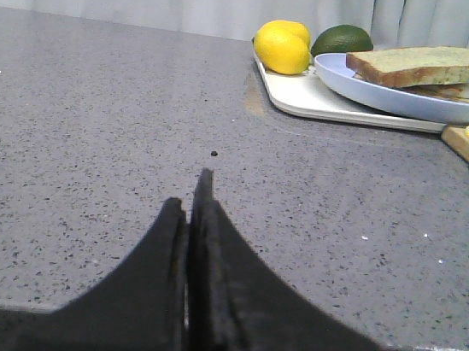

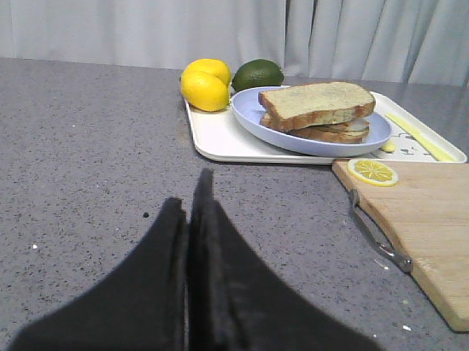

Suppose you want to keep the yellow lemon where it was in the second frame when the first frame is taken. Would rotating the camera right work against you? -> no
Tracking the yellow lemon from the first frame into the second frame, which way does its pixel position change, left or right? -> left
